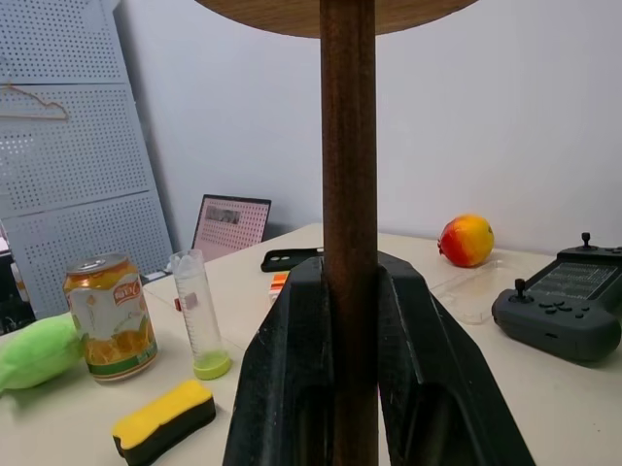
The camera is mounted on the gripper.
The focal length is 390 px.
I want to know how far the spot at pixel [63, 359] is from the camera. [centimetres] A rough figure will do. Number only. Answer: 36
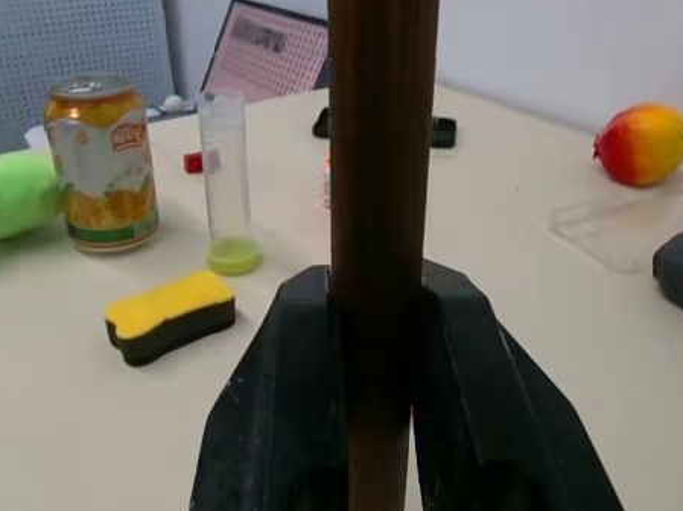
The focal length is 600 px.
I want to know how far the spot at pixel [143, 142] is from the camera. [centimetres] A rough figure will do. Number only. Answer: 39
